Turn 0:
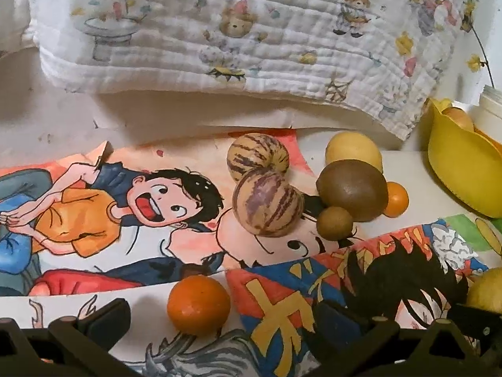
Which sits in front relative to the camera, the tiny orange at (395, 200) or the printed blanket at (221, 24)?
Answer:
The printed blanket
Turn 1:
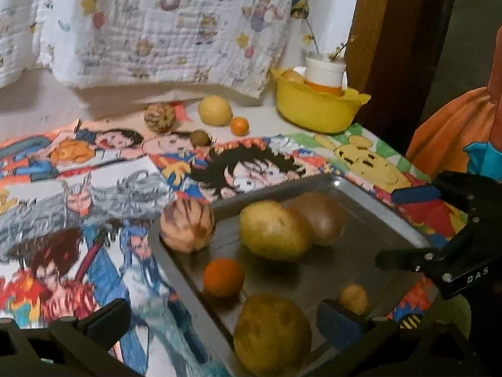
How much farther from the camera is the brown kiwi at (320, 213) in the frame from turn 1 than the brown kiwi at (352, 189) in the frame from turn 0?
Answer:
5.6 cm
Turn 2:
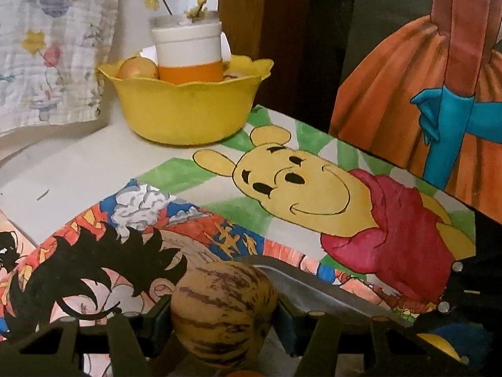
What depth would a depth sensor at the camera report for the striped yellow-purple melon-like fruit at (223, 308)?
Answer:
12.1 cm
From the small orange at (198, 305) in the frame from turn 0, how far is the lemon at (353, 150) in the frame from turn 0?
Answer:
21.2 cm
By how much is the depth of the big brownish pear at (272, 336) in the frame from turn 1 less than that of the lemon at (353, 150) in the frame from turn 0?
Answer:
9.3 cm
